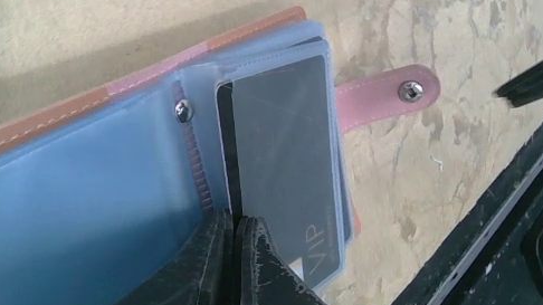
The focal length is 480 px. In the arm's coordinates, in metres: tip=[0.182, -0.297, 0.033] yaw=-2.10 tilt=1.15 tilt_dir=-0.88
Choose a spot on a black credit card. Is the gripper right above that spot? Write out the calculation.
Black credit card: pixel (274, 103)
Spot straight below the gripper: (195, 226)
Gap right in the image: about 0.005 m
Gap up in the image: about 0.037 m
Image right, in the arm's axes = (cos(yaw), sin(yaw)) = (cos(-2.10), sin(-2.10)) = (-0.505, -0.863)
Image up, in the arm's axes = (-sin(yaw), cos(yaw)) = (0.863, -0.505)
Move = gap right * image right + gap up * image up = 0.005 * (-0.505, -0.863) + 0.037 * (0.863, -0.505) = (0.029, -0.023) m
Goal = tip + move = (0.182, -0.297) + (0.029, -0.023) = (0.211, -0.320) m
Distance to move = sqrt(0.029^2 + (-0.023)^2) = 0.037 m
Lined up (within 0.02 m)? 0.037 >= 0.02, so no
